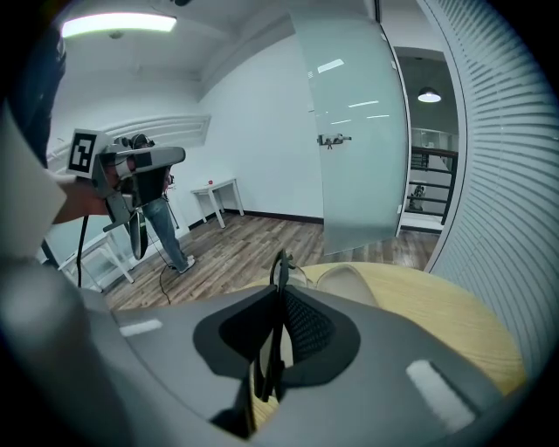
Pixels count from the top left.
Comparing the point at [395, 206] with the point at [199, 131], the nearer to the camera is the point at [395, 206].
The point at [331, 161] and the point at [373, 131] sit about 0.44m from each other.
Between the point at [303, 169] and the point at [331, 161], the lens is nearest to the point at [331, 161].
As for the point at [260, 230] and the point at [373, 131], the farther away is the point at [260, 230].
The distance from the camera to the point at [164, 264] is 1.48m.
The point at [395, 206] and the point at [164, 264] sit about 2.94m from each other.
